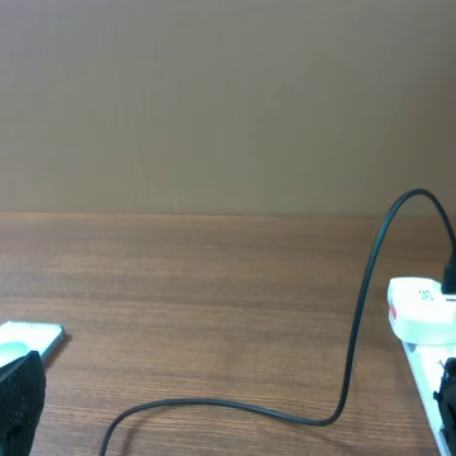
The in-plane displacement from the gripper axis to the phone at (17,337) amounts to 210 mm left and 179 mm down.
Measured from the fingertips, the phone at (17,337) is 357 mm away.
